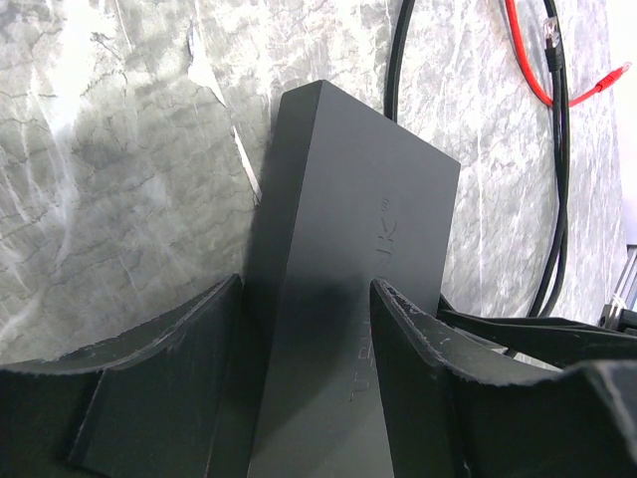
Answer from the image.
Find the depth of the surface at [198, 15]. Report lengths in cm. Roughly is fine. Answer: roughly 14 centimetres
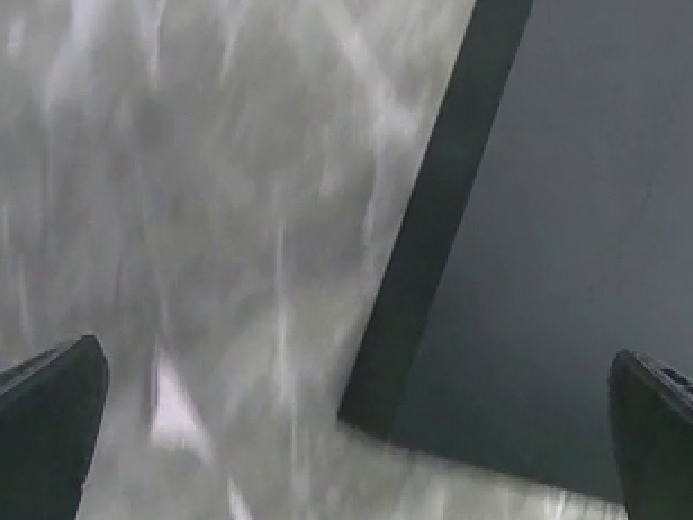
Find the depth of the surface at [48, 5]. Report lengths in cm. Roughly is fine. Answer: roughly 18 centimetres
